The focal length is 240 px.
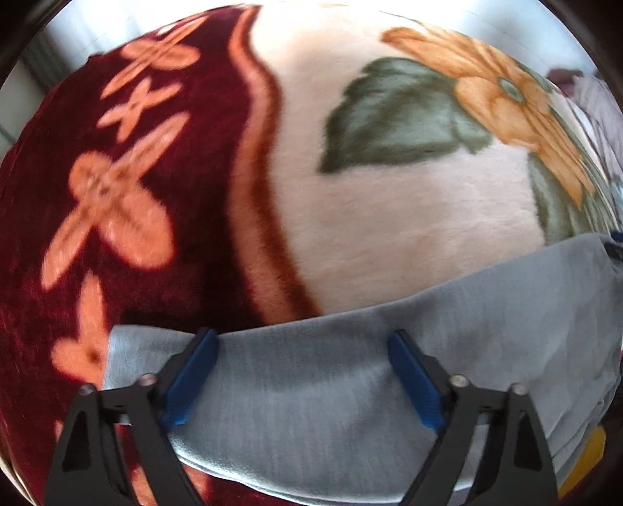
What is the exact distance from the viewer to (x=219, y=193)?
13.1cm

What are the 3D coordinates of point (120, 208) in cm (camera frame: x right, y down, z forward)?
(-12.7, -4.0, 12.8)

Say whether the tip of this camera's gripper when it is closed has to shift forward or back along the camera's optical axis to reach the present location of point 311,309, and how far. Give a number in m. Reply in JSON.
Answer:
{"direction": "back", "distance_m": 0.020}

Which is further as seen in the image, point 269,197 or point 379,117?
point 379,117

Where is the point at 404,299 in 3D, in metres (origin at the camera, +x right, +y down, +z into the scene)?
(0.050, 0.017, 0.109)

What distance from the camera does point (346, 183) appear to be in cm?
13.2

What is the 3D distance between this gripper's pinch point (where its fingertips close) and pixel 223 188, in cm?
9.3

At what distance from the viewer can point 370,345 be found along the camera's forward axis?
0.102m

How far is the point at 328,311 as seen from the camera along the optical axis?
110mm

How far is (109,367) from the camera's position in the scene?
0.304 feet

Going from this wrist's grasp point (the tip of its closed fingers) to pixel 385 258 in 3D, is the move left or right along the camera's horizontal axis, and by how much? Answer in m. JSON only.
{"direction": "right", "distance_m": 0.043}

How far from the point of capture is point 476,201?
0.128 meters

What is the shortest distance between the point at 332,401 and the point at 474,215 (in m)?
0.140

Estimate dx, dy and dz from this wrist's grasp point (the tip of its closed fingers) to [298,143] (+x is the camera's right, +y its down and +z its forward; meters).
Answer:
(-0.002, -0.116, 0.013)

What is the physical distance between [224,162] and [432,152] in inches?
5.79

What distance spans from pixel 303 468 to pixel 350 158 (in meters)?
0.173

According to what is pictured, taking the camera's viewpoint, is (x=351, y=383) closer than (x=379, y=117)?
Yes

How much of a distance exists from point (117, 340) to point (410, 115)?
268mm

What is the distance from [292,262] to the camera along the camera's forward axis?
0.117m

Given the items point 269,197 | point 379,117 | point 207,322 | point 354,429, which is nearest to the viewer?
point 354,429

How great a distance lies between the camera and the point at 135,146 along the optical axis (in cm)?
14.7

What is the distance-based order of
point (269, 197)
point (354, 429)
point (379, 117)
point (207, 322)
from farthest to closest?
point (379, 117)
point (269, 197)
point (207, 322)
point (354, 429)

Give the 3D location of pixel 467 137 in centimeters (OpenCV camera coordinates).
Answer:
(15.1, -11.8, 15.5)

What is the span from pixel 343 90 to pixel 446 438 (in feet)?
0.769

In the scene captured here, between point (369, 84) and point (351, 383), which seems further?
point (369, 84)

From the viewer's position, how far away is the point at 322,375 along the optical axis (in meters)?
0.098
